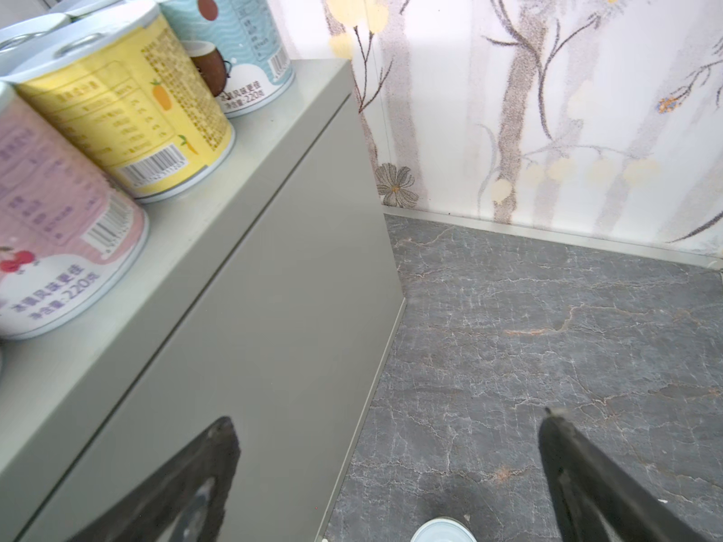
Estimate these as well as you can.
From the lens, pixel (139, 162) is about 15.6 centimeters away.
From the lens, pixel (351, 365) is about 35.2 centimeters away.
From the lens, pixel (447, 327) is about 46.1 centimeters away.
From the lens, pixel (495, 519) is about 33.3 centimeters away.
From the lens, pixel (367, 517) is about 36.6 centimeters away.
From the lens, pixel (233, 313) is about 17.8 centimeters away.
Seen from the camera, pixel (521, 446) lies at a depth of 36.0 centimeters.
